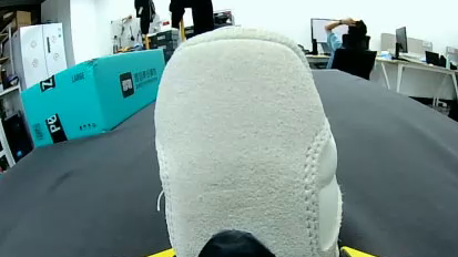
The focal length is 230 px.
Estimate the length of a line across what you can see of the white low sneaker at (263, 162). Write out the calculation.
Real size: about 5.8 cm
Edge pixels: (160, 173), (336, 155)
Apparent size = sqrt((336 - 160)^2 + (173 - 155)^2) = 177 px
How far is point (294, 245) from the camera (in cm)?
7.0
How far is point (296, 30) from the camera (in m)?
2.803
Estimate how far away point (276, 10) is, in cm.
266.7
